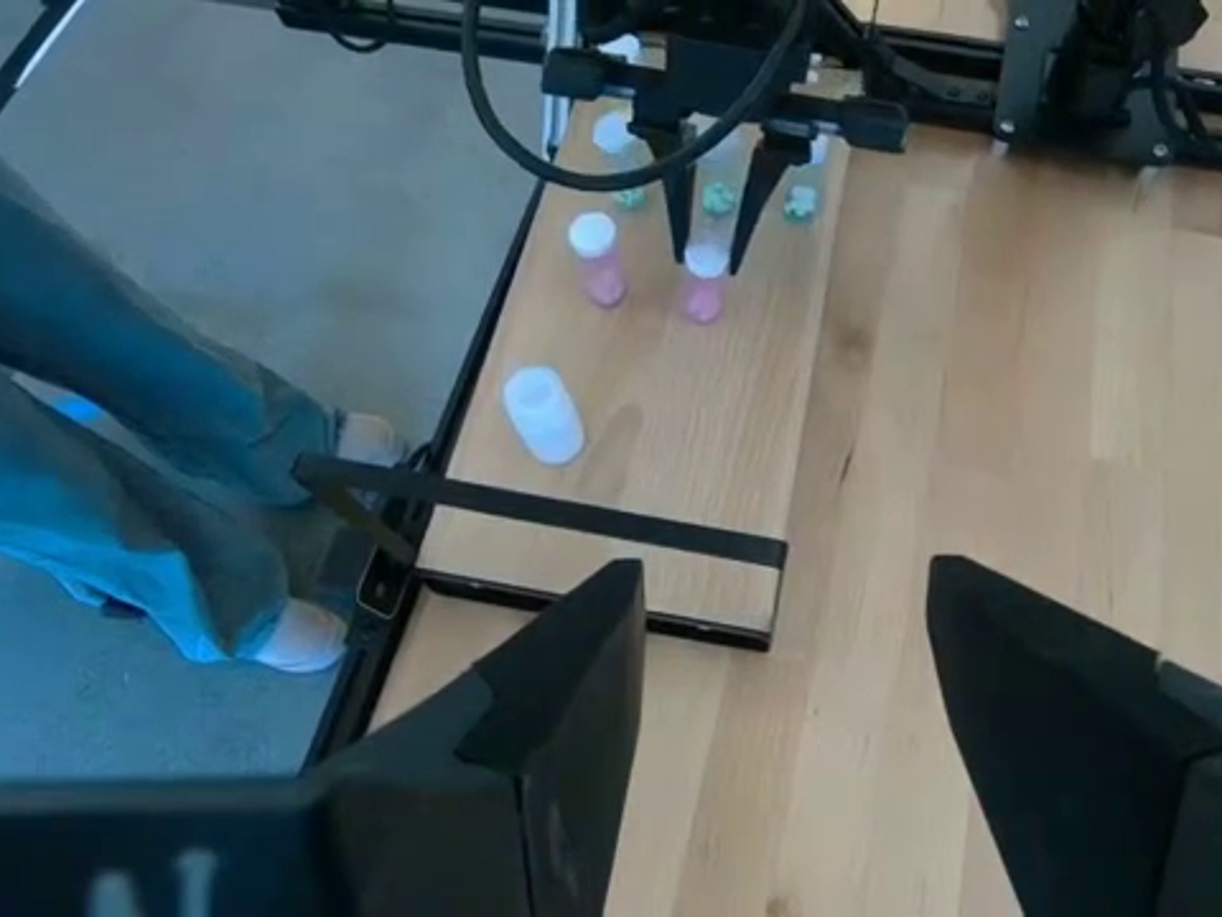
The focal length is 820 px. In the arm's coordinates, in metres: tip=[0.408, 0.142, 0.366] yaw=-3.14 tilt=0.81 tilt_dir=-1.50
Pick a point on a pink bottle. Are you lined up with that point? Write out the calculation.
Pink bottle: pixel (589, 227)
Spot straight below the gripper: (784, 785)
Error right in the image ≈ -0.104 m
Error up in the image ≈ 0.283 m
Image right, in the arm's axes = (cos(yaw), sin(yaw)) = (cos(-3.14), sin(-3.14)) = (-1.000, -0.002)
Image up, in the arm's axes = (-sin(yaw), cos(yaw)) = (0.002, -1.000)
Move = error right × image right + error up × image up = -0.104 × (-1.000, -0.002) + 0.283 × (0.002, -1.000) = (0.105, -0.283) m
New position = tip + move = (0.408, 0.142) + (0.105, -0.283) = (0.513, -0.141) m
Distance to move = √(0.105² + (-0.283)²) = 0.302 m
Lined up (within 0.02 m)? 0.302 ≥ 0.02, so no
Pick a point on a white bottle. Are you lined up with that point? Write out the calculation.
White bottle: pixel (538, 406)
Spot straight below the gripper: (784, 785)
Error right in the image ≈ -0.123 m
Error up in the image ≈ 0.173 m
Image right, in the arm's axes = (cos(yaw), sin(yaw)) = (cos(-3.14), sin(-3.14)) = (-1.000, -0.002)
Image up, in the arm's axes = (-sin(yaw), cos(yaw)) = (0.002, -1.000)
Move = error right × image right + error up × image up = -0.123 × (-1.000, -0.002) + 0.173 × (0.002, -1.000) = (0.123, -0.173) m
New position = tip + move = (0.408, 0.142) + (0.123, -0.173) = (0.531, -0.031) m
Distance to move = √(0.123² + (-0.173)²) = 0.212 m
Lined up (within 0.02 m)? 0.212 ≥ 0.02, so no
